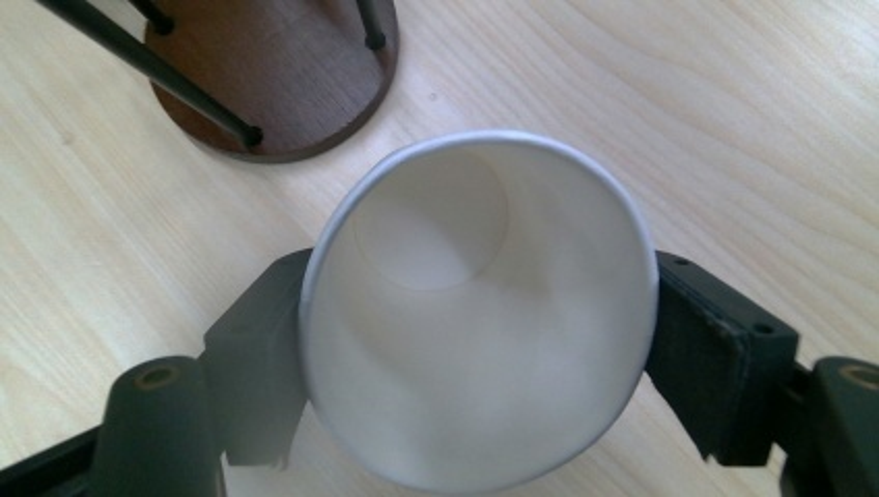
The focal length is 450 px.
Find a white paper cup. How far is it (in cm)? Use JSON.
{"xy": [477, 309], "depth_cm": 13.9}
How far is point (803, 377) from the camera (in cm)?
6.5
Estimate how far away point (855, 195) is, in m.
0.18
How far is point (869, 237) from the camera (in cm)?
18.1
